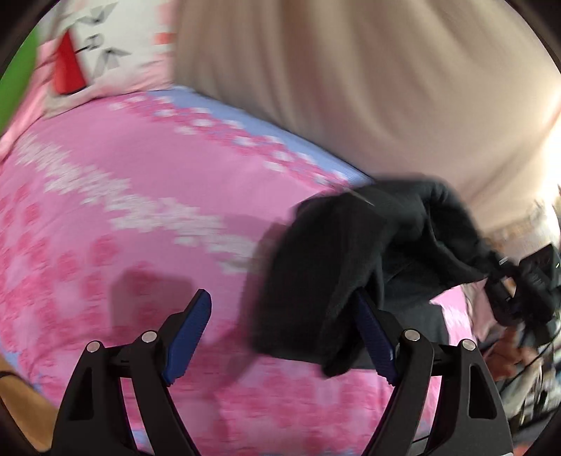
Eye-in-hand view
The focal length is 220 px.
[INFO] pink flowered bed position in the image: [140, 210]
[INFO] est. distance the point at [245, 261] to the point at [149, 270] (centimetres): 12
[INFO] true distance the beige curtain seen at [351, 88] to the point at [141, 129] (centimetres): 43
